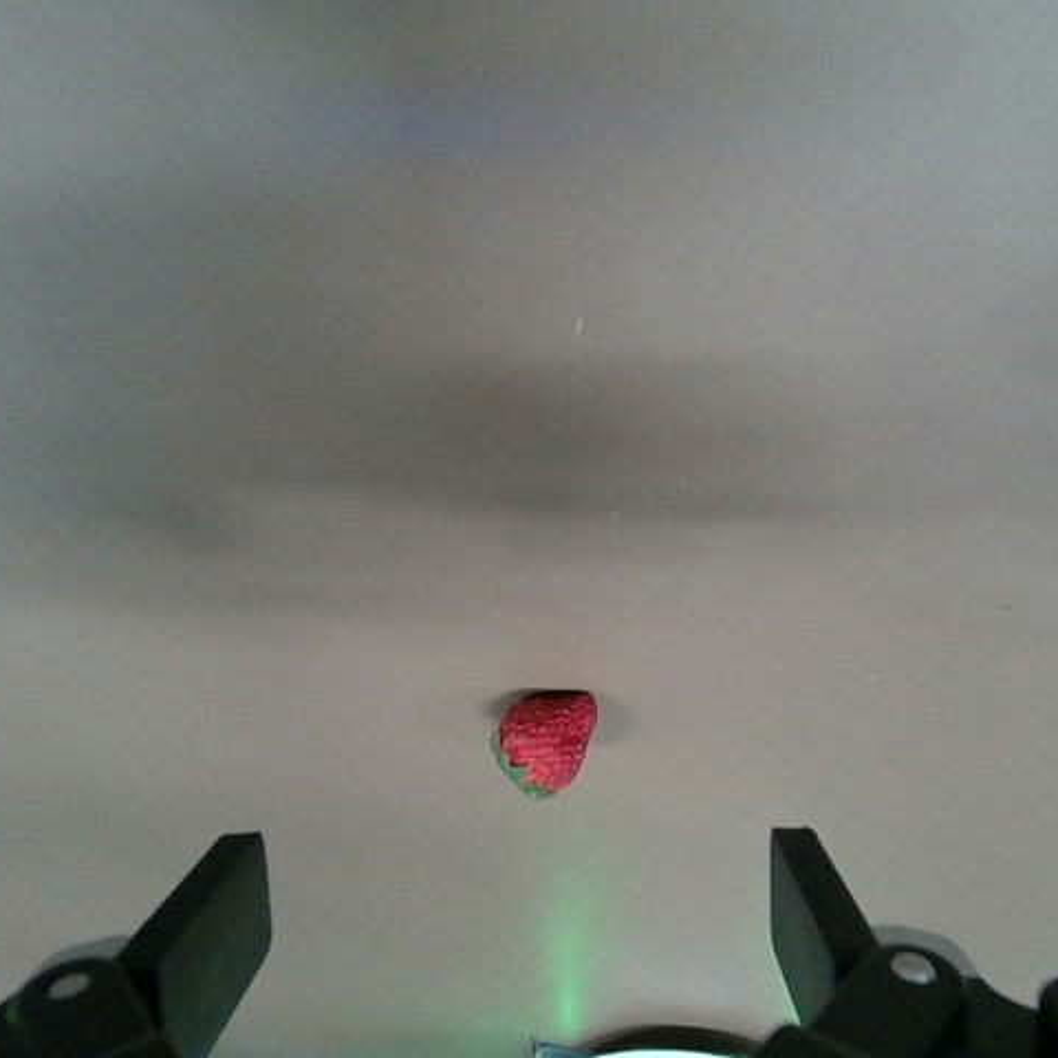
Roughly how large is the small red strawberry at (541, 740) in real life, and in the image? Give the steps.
True size ≈ 3.5 cm
Endpoints: (519, 786), (566, 691)
Size in the image = √((566 − 519)² + (786 − 691)²) = 106 px
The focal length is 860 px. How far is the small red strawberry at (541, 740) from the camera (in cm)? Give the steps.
Distance from the camera = focal length × true size / size in the image = 860 × 3.5 / 106 = 28.4 cm
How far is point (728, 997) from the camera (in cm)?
46.0
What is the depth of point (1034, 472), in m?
0.22
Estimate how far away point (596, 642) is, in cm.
27.8
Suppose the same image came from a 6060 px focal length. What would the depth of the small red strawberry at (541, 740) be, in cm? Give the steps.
Distance from the camera = focal length × true size / size in the image = 6060 × 3.5 / 106 = 200.1 cm
